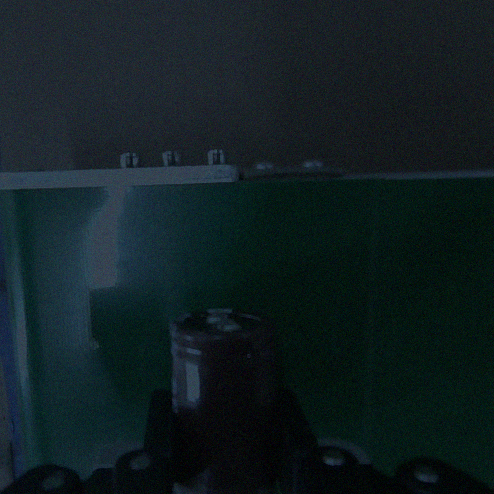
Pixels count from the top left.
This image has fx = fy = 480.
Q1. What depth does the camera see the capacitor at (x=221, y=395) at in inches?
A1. 5.1

